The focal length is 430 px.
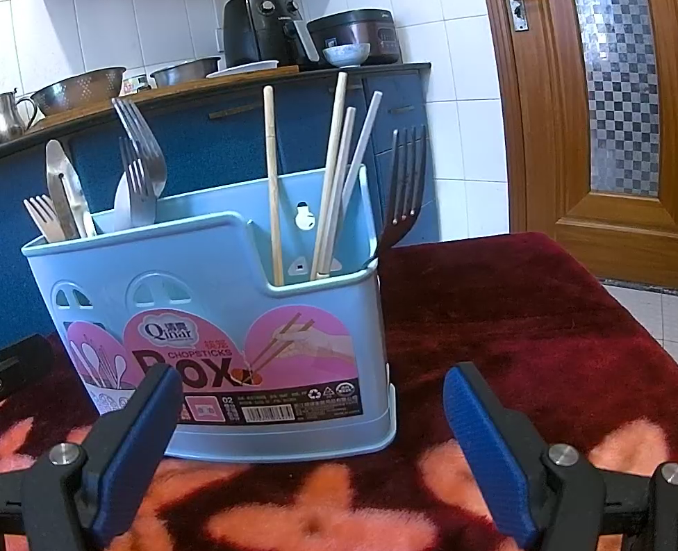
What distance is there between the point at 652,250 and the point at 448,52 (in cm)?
98.8

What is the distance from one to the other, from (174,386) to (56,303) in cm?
14.7

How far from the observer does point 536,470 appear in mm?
70

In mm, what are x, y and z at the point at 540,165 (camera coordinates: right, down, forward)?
(695, -366, 1312)

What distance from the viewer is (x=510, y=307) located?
0.323 meters

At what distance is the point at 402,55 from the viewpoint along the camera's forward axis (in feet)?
4.709

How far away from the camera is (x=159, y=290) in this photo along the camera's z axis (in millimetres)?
181

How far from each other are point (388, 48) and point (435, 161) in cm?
46.8

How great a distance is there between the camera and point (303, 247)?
23.1cm

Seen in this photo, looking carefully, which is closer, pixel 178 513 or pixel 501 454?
pixel 501 454

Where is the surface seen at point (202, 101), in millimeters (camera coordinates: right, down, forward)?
(-262, -337, 750)

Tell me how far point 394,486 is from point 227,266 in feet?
0.436

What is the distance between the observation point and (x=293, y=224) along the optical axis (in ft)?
0.744

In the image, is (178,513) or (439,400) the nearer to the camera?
(178,513)

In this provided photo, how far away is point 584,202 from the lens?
4.167 feet

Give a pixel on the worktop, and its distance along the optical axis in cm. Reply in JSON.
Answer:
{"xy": [519, 331], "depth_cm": 29.2}

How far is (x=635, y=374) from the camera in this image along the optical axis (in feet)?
0.728

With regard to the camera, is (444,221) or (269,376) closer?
(269,376)
